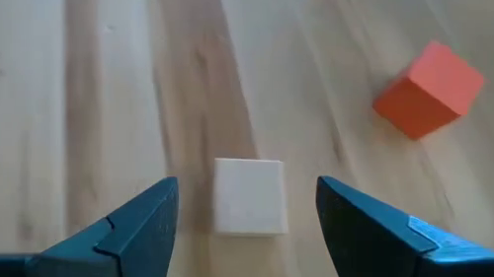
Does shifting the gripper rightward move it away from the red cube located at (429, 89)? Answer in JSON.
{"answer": false}
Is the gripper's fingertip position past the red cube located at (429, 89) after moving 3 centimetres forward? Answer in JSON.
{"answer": false}
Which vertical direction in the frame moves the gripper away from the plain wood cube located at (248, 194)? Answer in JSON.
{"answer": "up"}
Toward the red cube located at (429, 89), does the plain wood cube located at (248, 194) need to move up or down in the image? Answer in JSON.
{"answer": "up"}
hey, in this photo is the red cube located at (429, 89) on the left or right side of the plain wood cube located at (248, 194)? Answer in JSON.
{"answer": "right"}
